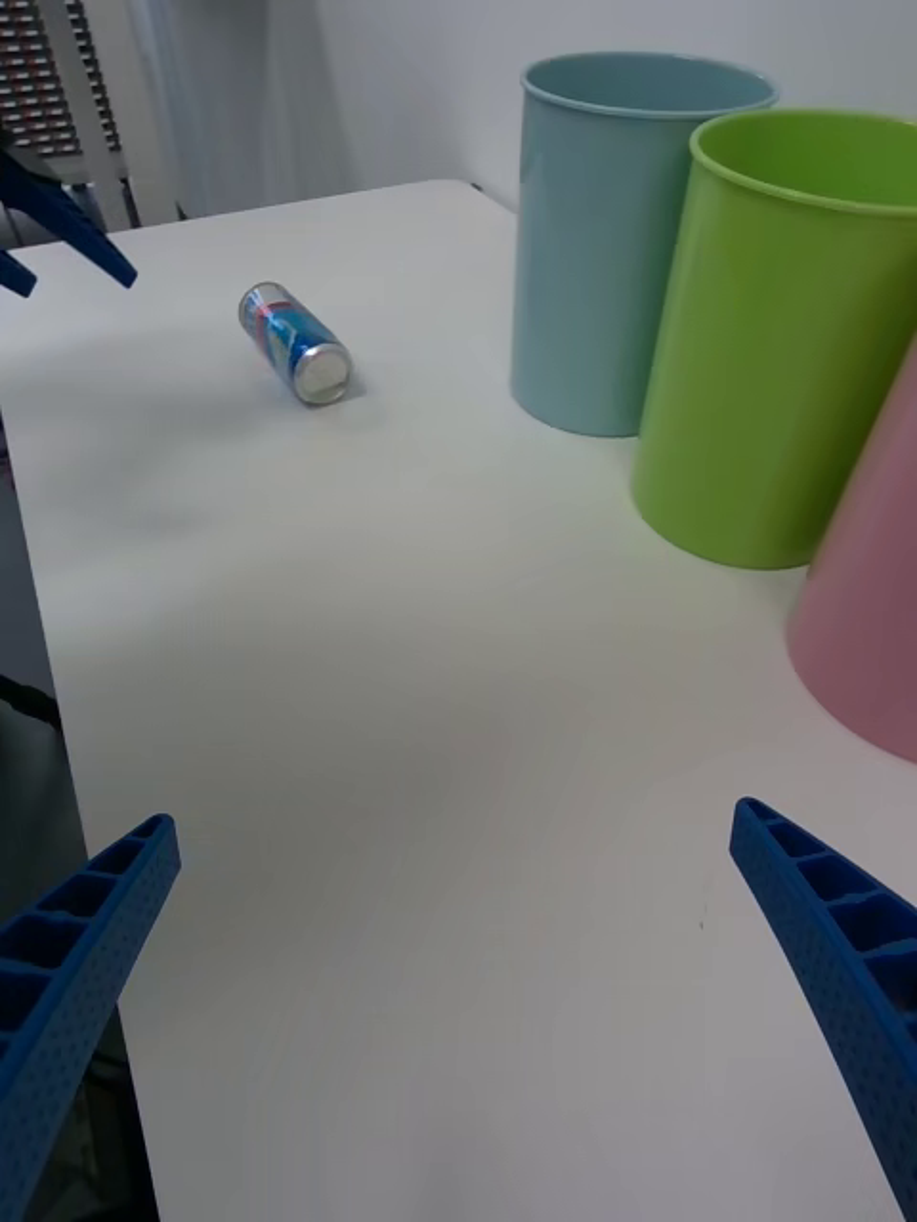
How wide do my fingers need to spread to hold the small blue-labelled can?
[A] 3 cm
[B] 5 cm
B
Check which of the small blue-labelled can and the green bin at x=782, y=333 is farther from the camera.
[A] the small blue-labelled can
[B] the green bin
A
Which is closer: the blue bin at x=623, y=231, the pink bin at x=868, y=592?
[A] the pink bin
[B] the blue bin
A
